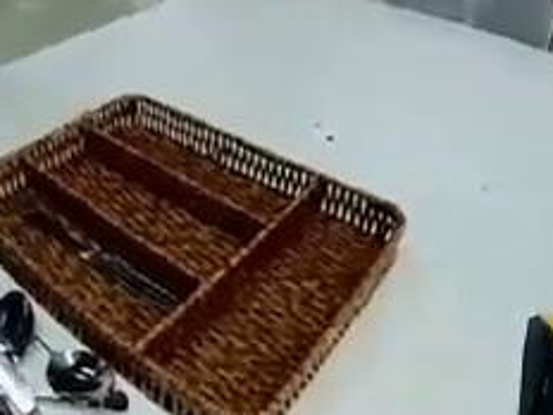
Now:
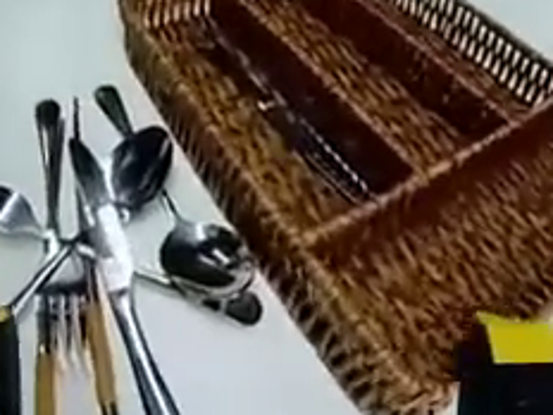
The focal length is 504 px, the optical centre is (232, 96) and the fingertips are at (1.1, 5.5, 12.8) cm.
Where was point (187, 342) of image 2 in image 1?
out of view
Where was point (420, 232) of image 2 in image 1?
[222, 319]
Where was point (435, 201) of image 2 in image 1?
[227, 294]
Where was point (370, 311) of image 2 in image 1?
[200, 380]
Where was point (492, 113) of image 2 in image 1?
[254, 221]
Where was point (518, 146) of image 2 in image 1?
[283, 237]
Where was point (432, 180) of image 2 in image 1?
[214, 284]
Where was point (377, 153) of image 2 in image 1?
[173, 274]
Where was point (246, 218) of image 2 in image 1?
[96, 341]
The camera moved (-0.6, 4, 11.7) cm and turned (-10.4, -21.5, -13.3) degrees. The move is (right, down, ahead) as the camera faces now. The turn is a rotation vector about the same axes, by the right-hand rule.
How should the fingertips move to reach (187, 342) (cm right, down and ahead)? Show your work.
In image 1: out of view, so can't triangulate
Estimated depth: about 22.5 cm
Right of the camera: about -2.2 cm
Down from the camera: about 12.0 cm
Offset = (right, down, depth) - fingertips = (-2.2, 12.0, 22.5) - (1.1, 5.5, 12.8) = (-3.3, 6.5, 9.7) cm
If I closed now, would that point be between the fingertips? no
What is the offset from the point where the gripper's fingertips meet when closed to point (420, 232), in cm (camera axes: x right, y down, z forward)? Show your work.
In image 1: (222, 319)
Lens distortion: too large to triangulate
Estimated depth: about 26.6 cm
Right of the camera: about 10.8 cm
Down from the camera: about 7.7 cm
Offset = (right, down, depth) - fingertips = (10.8, 7.7, 26.6) - (1.1, 5.5, 12.8) = (9.7, 2.2, 13.8) cm
If I closed now, would that point be between the fingertips? no
